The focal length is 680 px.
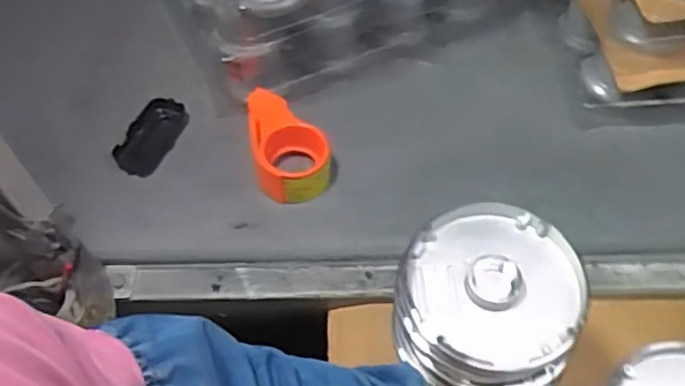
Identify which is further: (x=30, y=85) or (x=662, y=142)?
(x=30, y=85)

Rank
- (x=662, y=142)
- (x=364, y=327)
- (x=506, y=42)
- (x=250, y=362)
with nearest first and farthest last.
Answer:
(x=250, y=362) < (x=364, y=327) < (x=662, y=142) < (x=506, y=42)

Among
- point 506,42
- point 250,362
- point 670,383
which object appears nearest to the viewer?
point 250,362

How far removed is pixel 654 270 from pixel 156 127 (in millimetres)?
617

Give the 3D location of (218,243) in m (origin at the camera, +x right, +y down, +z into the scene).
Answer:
(-0.144, 0.059, 0.783)

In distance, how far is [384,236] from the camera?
30.43 inches

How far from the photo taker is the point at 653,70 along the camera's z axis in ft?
2.575

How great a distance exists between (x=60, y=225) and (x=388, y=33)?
499mm

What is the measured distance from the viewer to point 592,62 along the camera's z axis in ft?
2.962

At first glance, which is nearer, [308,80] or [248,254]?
[248,254]

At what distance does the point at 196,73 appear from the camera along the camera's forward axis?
0.947 metres

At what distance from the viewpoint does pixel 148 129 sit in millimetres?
867

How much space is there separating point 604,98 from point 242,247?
0.488 meters

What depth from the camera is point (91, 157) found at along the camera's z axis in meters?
0.896

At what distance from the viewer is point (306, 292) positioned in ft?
2.416

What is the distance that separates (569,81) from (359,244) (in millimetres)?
351

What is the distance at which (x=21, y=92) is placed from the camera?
95.3cm

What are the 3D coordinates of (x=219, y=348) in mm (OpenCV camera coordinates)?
(-77, 98, 425)

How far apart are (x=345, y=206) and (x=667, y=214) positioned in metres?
0.372

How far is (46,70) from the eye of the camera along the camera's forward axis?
3.227 ft

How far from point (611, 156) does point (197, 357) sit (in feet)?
2.046

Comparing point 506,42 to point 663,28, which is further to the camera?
point 506,42

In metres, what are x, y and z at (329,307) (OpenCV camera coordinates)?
(-0.015, 0.127, 0.754)
